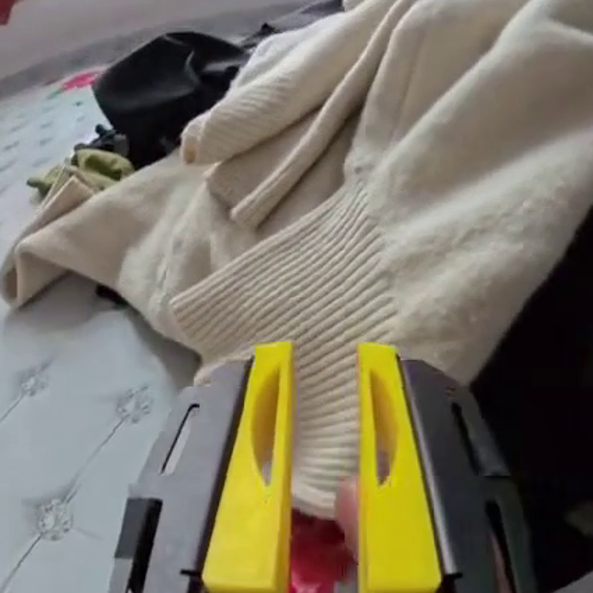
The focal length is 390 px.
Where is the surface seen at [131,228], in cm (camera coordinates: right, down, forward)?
(-16.5, -7.2, 37.6)

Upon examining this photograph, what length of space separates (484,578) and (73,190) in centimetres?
46.4

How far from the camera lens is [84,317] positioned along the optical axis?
14.85 inches

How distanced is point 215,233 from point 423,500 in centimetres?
27.2

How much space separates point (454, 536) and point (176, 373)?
30.4cm

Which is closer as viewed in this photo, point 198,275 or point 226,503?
point 226,503

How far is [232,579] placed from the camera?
0.178 ft

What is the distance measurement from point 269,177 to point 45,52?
1590mm

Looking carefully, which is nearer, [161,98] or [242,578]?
[242,578]

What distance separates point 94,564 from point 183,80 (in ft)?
1.568

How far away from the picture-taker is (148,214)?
375mm

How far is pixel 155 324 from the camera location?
31.3 cm

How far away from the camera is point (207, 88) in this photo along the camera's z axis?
404 mm

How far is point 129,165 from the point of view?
0.515 metres

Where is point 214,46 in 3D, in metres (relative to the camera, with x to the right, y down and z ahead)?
(-0.099, -0.307, 0.430)

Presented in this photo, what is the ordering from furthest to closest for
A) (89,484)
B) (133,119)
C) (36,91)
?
(36,91) → (133,119) → (89,484)

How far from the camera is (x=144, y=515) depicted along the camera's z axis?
0.213ft

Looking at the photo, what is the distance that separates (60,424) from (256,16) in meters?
1.645

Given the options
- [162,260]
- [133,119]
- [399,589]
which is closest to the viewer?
[399,589]

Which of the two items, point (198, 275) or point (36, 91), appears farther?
point (36, 91)

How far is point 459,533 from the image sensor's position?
59mm

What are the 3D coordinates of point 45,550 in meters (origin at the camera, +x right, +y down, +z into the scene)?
(-0.192, 0.182, 0.218)

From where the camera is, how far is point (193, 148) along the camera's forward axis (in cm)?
29.8
